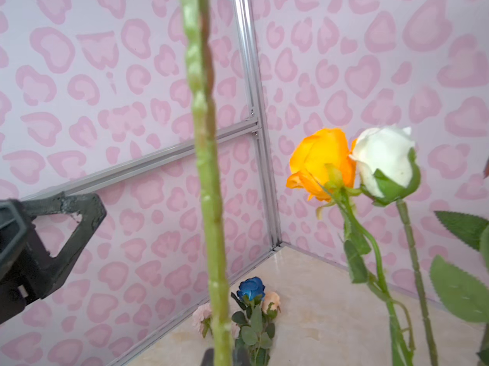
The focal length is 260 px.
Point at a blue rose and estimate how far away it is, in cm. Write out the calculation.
Location: (252, 287)
Endpoints: (237, 295), (263, 284)
Apparent span = sqrt((263 - 237)^2 + (295 - 284)^2) = 28 px
Real span: about 6.6 cm
Distance from the camera = focal length * real span / apparent span = 260 * 6.6 / 28 = 61.3 cm
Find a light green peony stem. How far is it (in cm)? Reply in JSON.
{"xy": [190, 2], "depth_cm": 4.8}
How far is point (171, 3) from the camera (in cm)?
59.4
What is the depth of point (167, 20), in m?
0.60
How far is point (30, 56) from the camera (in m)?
0.48
